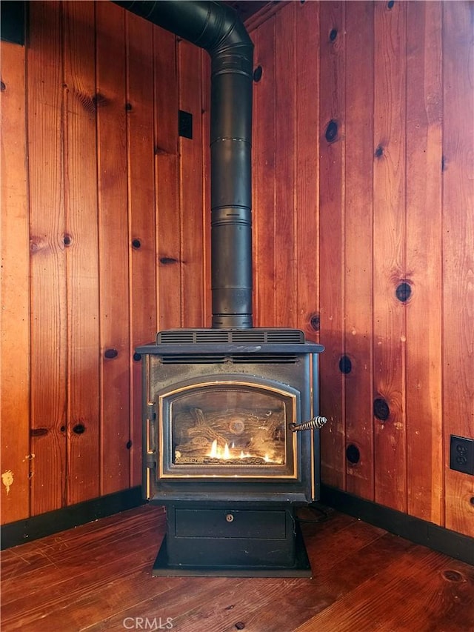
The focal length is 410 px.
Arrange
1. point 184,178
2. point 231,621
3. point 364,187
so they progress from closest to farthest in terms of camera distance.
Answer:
1. point 231,621
2. point 364,187
3. point 184,178

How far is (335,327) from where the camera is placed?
5.79 ft

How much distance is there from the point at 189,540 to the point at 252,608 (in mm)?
299

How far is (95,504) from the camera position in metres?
1.72

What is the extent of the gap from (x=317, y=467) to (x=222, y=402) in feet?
1.21

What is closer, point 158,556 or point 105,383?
point 158,556

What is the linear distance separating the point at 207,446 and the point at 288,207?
1.16 m

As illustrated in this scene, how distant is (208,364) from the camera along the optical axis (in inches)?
52.7

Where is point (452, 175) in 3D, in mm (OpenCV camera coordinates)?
(739, -479, 1412)

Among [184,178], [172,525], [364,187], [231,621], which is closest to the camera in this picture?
[231,621]

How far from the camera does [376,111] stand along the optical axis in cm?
162

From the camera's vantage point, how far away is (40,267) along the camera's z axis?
5.23ft

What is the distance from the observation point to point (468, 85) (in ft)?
4.49

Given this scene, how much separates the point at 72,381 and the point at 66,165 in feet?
2.85

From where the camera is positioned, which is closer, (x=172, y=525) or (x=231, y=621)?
(x=231, y=621)

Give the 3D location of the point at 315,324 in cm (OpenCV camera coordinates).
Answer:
(35, 4, 184)

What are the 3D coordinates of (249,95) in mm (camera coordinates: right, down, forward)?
(51, -868, 1629)

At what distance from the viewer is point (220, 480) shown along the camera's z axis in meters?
1.32

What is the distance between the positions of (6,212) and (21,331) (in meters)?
0.44

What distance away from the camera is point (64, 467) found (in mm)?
1646

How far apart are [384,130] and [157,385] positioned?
1.28 metres

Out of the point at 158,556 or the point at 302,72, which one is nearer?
the point at 158,556

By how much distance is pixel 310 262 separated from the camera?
185cm
